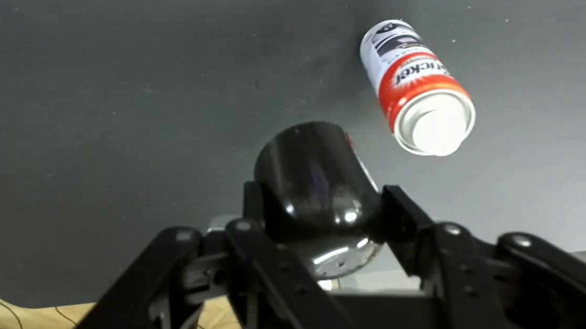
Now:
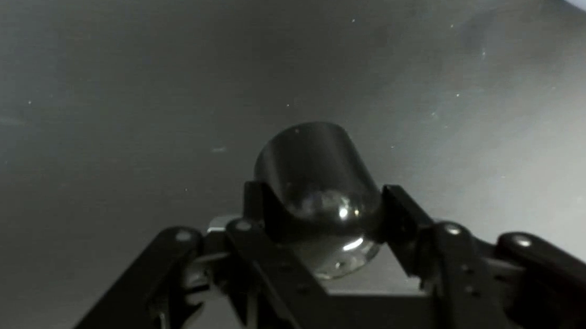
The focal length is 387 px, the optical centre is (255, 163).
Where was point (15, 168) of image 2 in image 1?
out of view
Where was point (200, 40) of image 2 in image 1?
[157, 11]
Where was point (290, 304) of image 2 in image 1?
on the gripper
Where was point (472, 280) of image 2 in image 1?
on the gripper
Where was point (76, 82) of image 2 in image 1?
[58, 7]
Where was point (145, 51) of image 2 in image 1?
[117, 4]
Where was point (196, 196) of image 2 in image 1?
[118, 119]
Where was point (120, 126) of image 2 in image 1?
[80, 49]
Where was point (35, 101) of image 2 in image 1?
[20, 9]
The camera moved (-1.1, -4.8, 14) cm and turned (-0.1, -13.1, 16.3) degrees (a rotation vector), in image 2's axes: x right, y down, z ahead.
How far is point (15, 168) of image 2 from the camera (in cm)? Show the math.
Same point in image 1: out of view, so can't triangulate
Depth by eye: about 32.3 cm
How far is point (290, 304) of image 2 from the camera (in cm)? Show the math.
Same point in image 1: it moves with the camera, so can't triangulate
Depth by eye: about 8.3 cm
